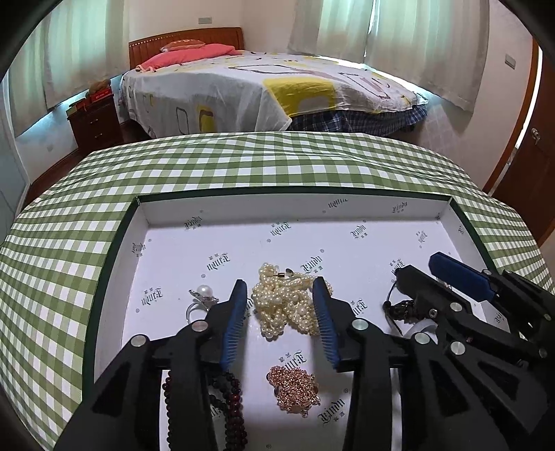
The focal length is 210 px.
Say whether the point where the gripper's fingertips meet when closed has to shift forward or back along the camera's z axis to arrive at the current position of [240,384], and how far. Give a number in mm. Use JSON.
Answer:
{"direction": "back", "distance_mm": 29}

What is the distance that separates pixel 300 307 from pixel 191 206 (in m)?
0.117

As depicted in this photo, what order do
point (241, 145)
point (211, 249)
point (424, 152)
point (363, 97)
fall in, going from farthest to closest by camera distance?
1. point (363, 97)
2. point (424, 152)
3. point (241, 145)
4. point (211, 249)

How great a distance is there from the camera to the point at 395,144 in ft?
1.200

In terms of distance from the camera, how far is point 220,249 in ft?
0.539

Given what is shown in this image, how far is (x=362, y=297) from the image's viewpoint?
145 mm

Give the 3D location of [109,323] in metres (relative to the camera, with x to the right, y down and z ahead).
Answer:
(-0.114, 0.060, 0.097)

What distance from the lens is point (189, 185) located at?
0.219m

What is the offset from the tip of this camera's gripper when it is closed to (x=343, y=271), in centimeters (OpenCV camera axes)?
(5.0, -0.4, 2.8)

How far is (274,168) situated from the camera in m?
0.241

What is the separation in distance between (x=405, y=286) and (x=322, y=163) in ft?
0.578

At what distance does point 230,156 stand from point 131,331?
228 millimetres

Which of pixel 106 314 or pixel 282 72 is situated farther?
pixel 282 72

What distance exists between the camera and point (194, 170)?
237 millimetres

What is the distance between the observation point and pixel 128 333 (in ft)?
0.362

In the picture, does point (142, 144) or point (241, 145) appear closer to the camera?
point (241, 145)

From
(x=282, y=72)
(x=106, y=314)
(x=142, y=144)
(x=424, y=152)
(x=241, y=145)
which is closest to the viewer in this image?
(x=106, y=314)

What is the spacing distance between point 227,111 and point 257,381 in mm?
504

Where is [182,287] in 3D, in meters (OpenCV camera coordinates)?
(-0.071, 0.040, 0.141)

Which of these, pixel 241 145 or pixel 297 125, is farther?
pixel 297 125

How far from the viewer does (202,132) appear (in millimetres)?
544

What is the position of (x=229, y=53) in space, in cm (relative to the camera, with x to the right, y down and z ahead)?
(-47.0, -165.8, 141.8)

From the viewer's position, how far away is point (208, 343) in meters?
0.070

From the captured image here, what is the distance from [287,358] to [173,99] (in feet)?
2.637

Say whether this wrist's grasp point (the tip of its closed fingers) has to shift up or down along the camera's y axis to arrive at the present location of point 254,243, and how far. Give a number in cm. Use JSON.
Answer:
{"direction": "up", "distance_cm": 2.6}

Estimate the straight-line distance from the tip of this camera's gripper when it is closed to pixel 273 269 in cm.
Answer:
1.7

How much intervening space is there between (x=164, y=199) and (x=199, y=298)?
0.293ft
